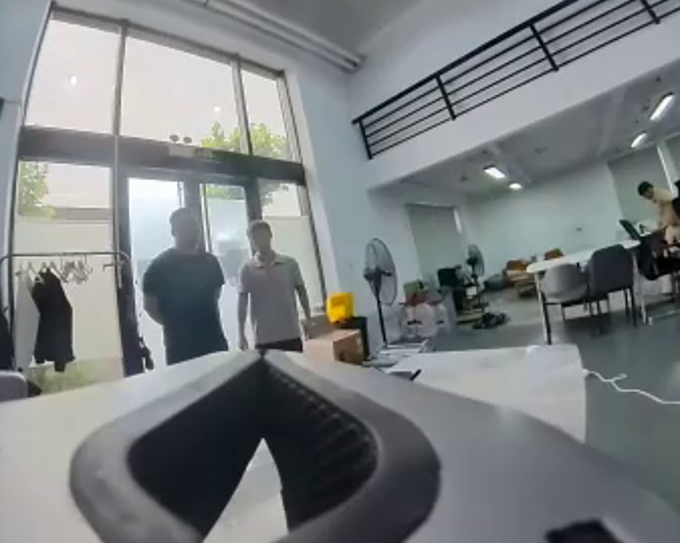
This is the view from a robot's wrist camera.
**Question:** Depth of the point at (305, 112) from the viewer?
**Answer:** Maybe 4018 mm.

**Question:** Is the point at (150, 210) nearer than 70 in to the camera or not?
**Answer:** No

